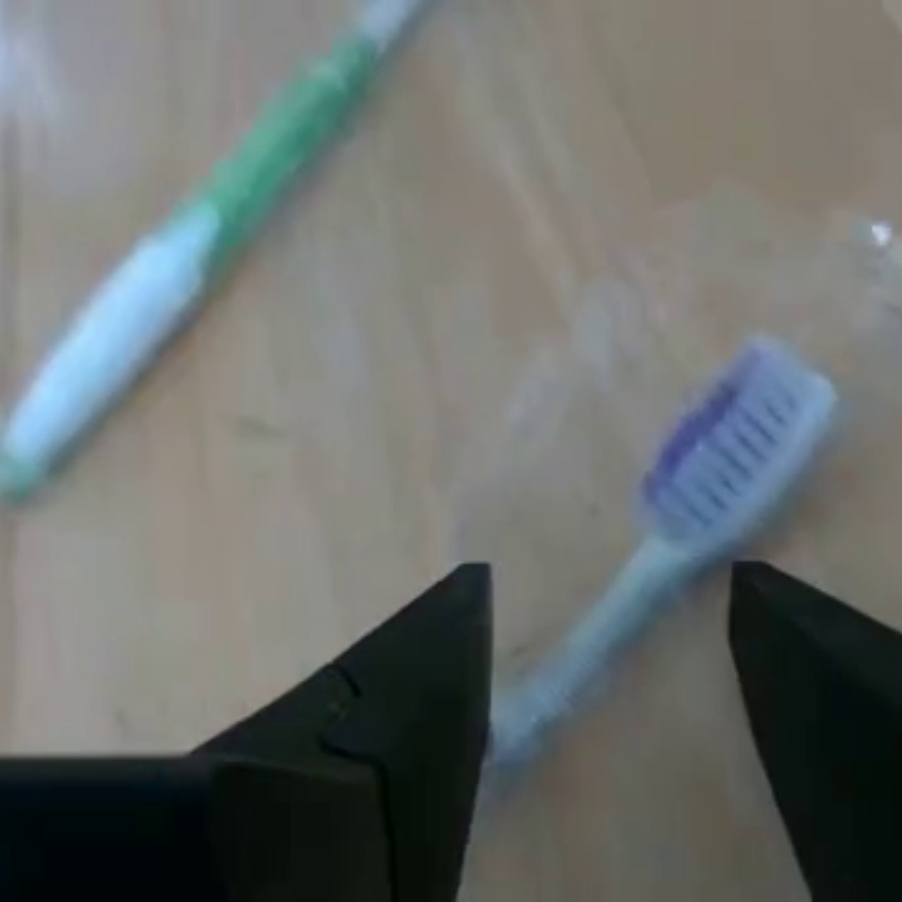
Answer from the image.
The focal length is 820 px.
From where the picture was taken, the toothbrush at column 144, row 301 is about 16 cm away.
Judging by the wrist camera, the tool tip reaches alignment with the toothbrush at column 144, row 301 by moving up.
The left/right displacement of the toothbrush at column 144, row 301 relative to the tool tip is 9 cm to the left.
